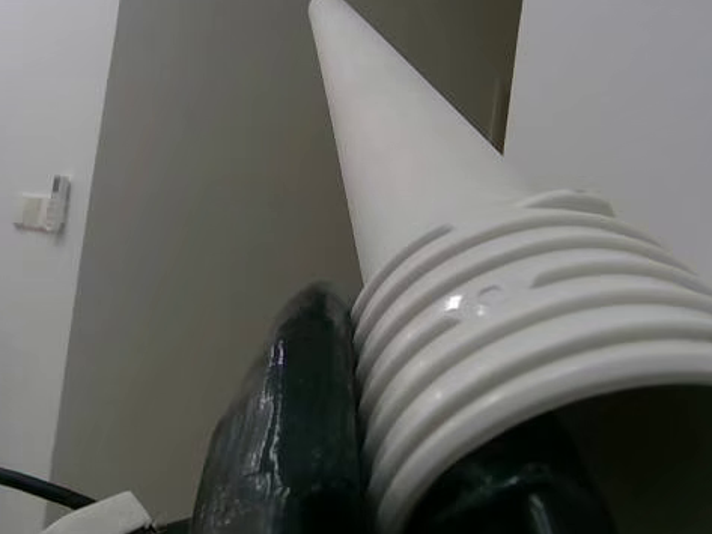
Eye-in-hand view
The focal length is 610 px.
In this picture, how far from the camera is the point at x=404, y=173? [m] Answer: roughly 0.095 m
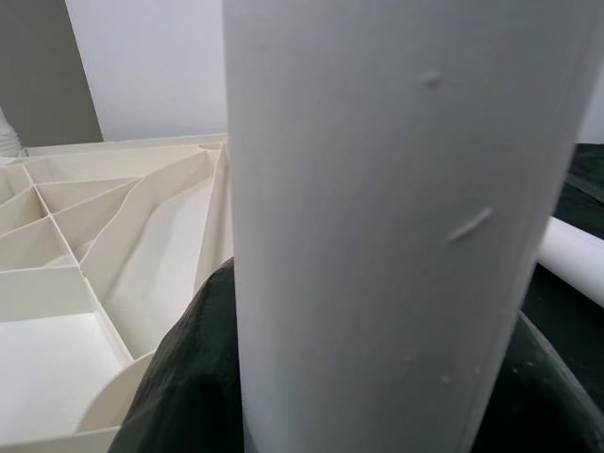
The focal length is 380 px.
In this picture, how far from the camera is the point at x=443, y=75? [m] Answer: roughly 0.045 m
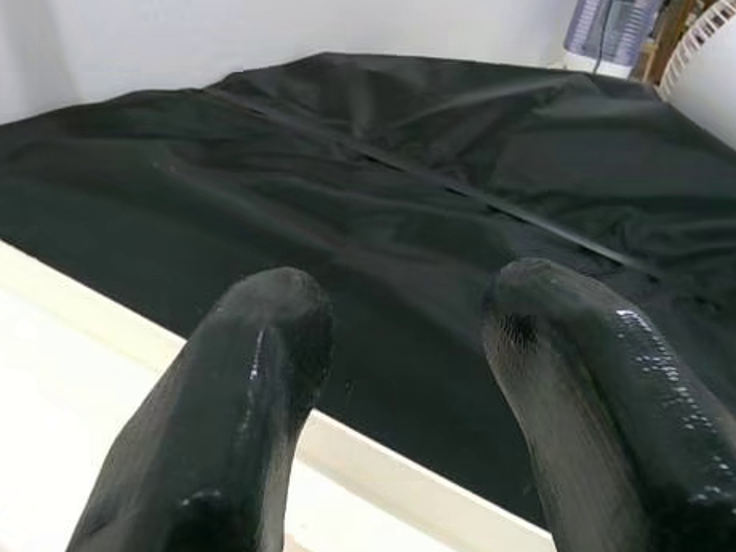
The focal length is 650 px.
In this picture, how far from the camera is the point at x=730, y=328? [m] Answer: roughly 0.456 m
